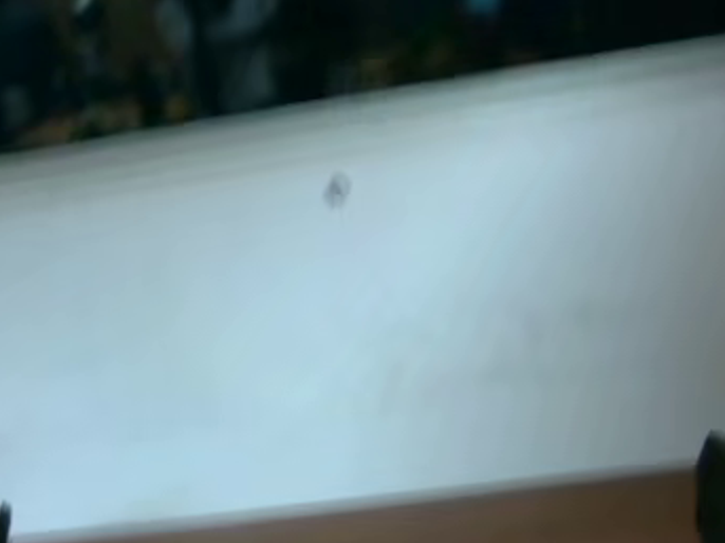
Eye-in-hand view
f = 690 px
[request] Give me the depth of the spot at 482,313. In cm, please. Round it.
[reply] It's roughly 62 cm from the lens.
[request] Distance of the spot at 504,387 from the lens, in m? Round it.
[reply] Close to 0.66 m.
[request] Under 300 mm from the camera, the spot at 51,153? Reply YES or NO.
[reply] NO
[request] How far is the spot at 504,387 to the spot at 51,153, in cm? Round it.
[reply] Roughly 45 cm in a straight line.
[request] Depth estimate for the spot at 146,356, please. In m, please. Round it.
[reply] I'd estimate 0.63 m.
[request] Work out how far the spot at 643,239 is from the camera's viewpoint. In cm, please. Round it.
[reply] It's roughly 60 cm from the lens.
